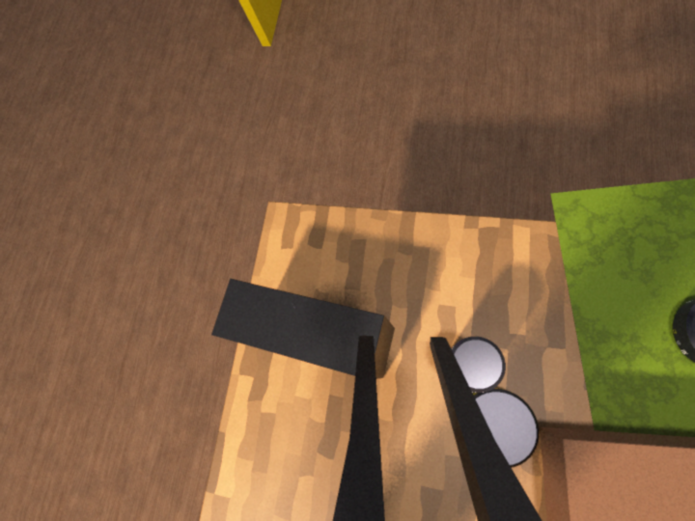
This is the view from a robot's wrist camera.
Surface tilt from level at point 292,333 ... 0°
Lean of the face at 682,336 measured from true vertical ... 1°
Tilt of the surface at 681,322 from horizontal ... 89°
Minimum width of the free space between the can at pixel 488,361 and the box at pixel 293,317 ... 0.071 meters
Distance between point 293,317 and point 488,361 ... 0.202 meters
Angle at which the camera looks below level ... 71°
